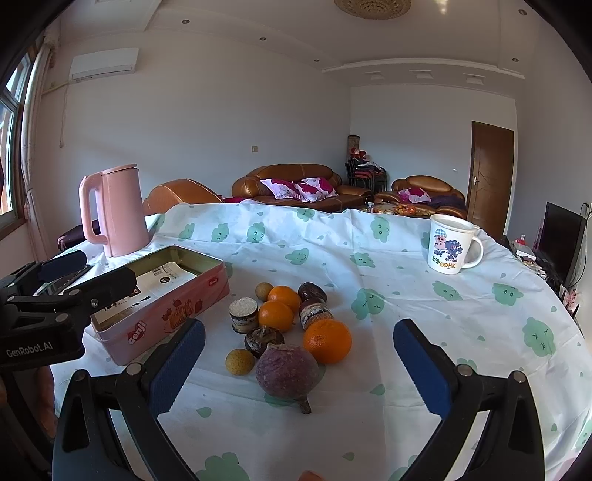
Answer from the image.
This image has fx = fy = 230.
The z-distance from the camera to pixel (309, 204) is 271.7 cm.
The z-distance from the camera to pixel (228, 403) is 15.7 cm.
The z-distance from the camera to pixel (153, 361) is 6.5 cm.
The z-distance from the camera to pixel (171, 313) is 23.0 cm.
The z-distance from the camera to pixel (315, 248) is 45.3 cm.
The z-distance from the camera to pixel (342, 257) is 41.9 cm.
